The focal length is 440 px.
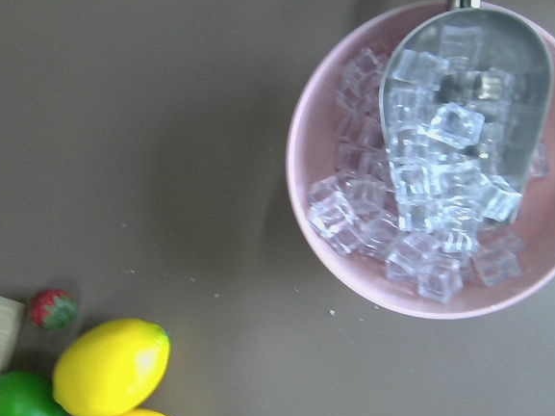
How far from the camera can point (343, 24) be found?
1.200 feet

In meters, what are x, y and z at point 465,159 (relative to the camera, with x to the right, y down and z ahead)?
(0.120, -0.031, 0.283)

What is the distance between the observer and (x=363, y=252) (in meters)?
0.34

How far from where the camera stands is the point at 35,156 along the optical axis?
14.60 inches

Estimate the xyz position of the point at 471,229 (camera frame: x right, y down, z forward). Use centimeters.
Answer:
(12.3, 1.4, 28.3)

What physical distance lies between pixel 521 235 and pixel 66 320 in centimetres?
35.3

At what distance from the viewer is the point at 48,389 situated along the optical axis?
1.136ft

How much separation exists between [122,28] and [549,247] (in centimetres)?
36.2

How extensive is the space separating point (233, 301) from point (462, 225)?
7.56 inches

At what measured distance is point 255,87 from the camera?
36.9 centimetres

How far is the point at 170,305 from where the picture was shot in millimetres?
375

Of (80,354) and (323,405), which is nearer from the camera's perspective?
(80,354)

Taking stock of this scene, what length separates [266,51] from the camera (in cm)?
36.8

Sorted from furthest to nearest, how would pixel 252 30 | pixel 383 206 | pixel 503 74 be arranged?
pixel 252 30, pixel 383 206, pixel 503 74

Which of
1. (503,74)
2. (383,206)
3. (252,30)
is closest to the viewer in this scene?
(503,74)

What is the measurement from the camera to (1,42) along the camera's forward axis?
1.208 ft

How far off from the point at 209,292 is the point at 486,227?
8.64 inches

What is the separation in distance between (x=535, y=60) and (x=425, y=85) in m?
0.06

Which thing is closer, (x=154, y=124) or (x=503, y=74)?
(x=503, y=74)

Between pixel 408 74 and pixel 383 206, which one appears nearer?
pixel 408 74

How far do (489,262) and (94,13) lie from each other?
361 millimetres

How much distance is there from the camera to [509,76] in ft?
0.91

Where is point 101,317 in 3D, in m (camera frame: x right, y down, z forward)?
(-0.148, 0.092, 0.375)
